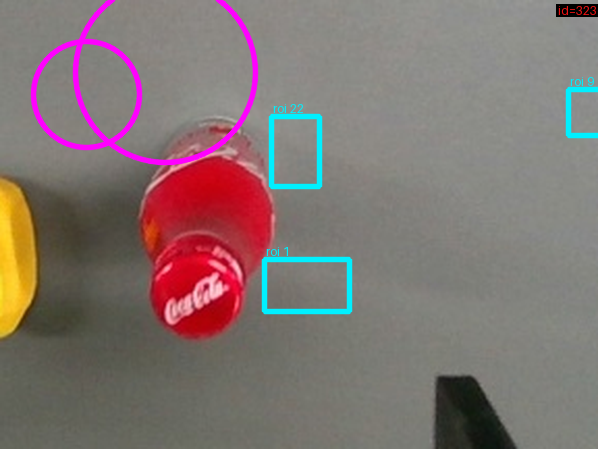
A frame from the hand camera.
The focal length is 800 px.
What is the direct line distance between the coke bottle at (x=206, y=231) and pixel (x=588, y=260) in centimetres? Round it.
Roughly 26 cm.
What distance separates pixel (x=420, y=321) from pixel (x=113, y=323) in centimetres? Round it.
Roughly 16 cm.
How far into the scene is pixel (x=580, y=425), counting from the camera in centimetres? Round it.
Roughly 46 cm.
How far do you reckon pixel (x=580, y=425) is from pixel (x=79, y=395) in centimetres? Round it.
Roughly 27 cm.
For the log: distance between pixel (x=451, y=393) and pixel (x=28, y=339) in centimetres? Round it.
Roughly 33 cm.
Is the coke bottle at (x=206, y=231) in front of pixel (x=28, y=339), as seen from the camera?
Yes.
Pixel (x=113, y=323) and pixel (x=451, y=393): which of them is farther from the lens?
Pixel (x=113, y=323).
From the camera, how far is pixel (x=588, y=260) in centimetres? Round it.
Roughly 44 cm.
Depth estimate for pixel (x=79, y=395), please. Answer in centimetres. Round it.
Roughly 43 cm.
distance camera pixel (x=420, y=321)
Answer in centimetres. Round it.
Roughly 44 cm.
